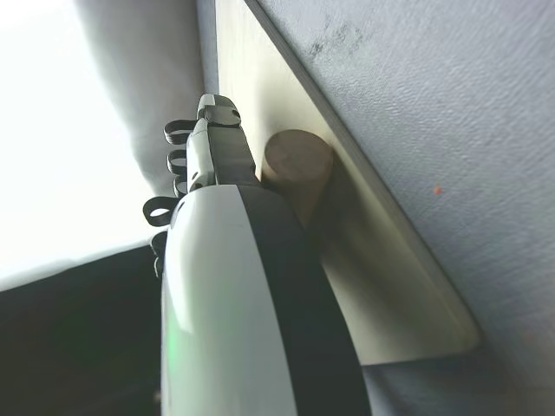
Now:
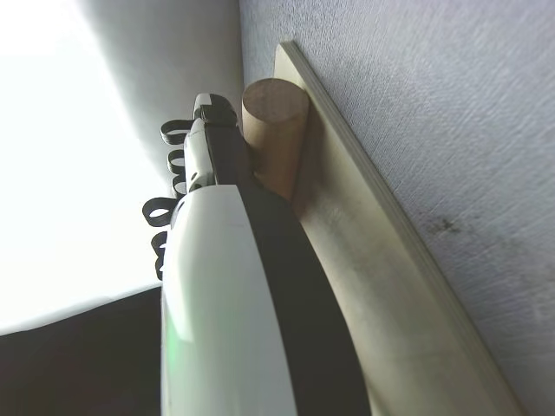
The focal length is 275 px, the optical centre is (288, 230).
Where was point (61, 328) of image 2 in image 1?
[22, 293]
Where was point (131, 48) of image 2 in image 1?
out of view
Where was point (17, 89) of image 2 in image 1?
out of view
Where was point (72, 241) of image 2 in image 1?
[35, 189]
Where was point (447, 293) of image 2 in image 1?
[324, 101]
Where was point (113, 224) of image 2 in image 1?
[77, 173]
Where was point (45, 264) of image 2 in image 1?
[6, 216]
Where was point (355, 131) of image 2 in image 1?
[269, 12]
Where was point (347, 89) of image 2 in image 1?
out of view
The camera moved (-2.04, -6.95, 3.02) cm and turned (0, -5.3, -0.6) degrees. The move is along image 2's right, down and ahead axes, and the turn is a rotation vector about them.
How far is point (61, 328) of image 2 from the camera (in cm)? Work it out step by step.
Same point in image 1: (22, 293)
Lens distortion: too large to triangulate
Depth by eye ~ 47.6 cm
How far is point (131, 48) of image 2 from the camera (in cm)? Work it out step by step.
Same point in image 1: out of view, so can't triangulate
Depth by eye ~ 18.7 cm
